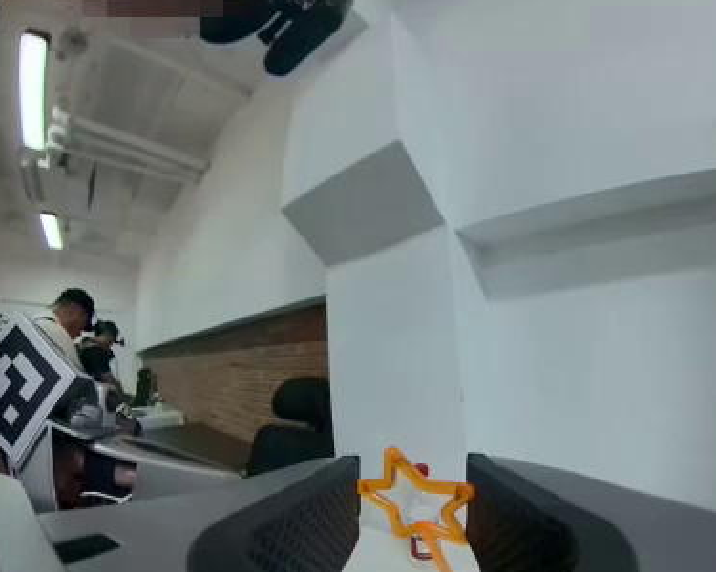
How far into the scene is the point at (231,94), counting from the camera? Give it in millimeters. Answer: That's 1865 mm.
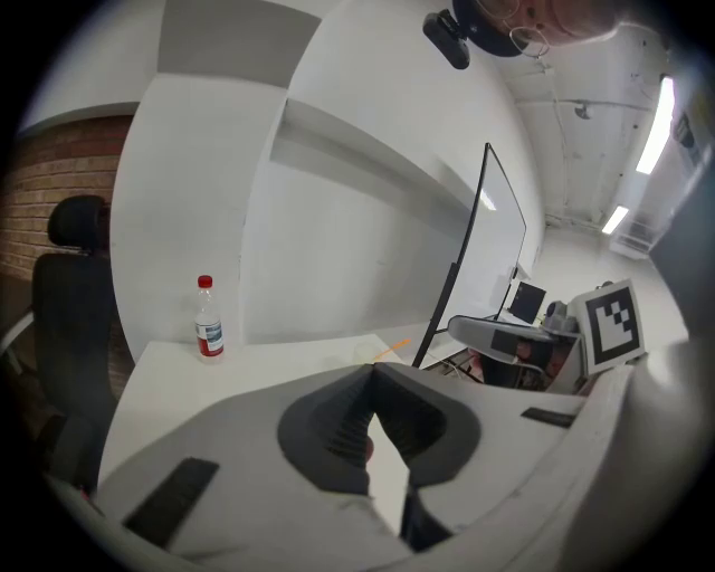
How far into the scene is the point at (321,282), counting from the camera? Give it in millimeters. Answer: That's 668 mm.
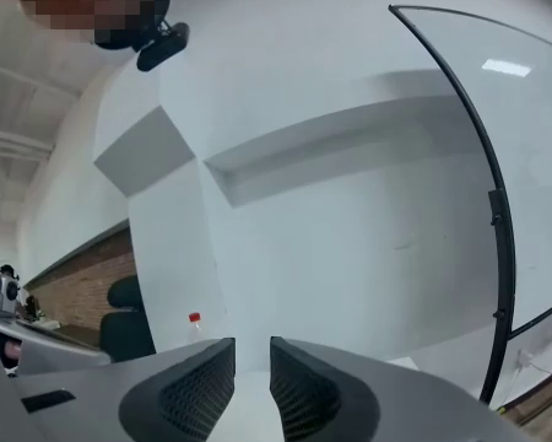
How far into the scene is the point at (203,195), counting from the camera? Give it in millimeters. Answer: That's 530 mm.
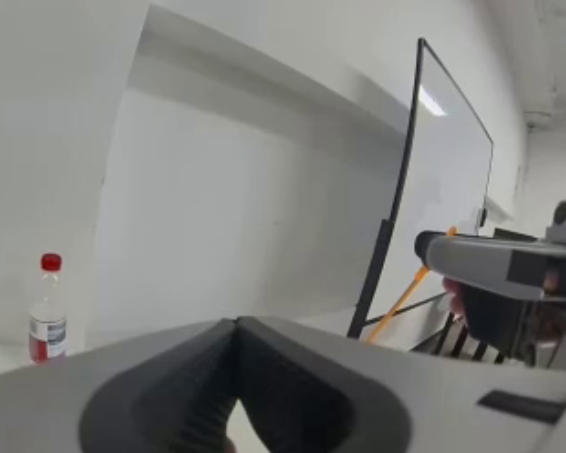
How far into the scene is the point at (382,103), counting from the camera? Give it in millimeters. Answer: That's 922 mm.
